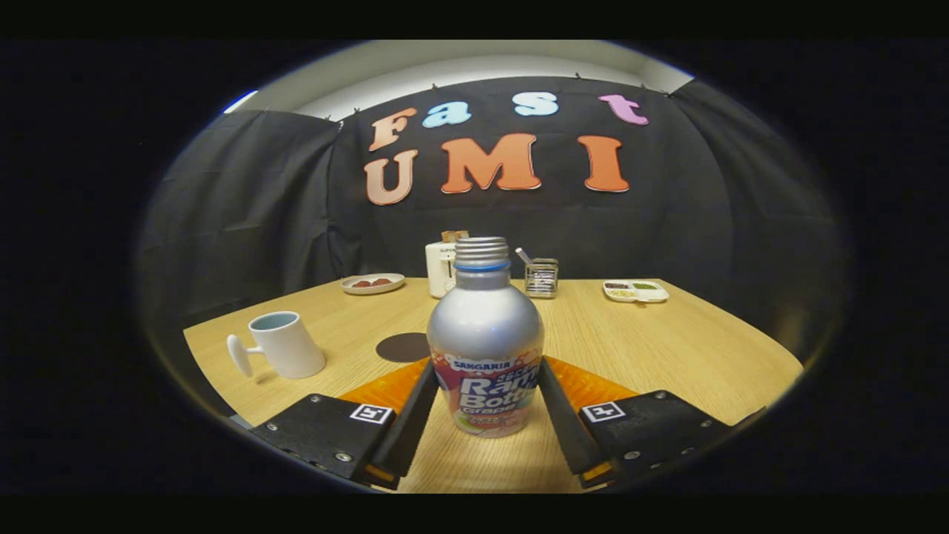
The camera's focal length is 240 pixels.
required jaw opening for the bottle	2.3 inches
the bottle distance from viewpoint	4.2 inches
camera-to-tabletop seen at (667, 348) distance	9.7 inches
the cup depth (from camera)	7.5 inches
